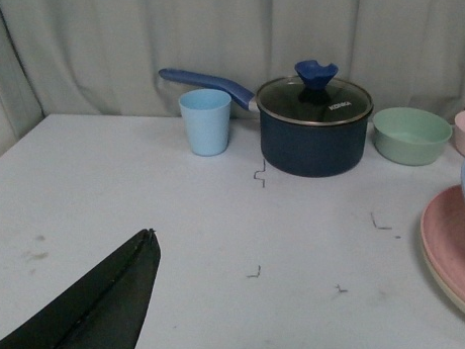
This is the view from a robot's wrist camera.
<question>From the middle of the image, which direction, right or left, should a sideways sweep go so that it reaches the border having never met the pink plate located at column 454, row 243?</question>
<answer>left</answer>
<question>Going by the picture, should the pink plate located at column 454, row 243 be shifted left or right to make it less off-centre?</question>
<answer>left</answer>
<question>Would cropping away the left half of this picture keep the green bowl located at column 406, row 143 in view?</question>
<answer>yes</answer>
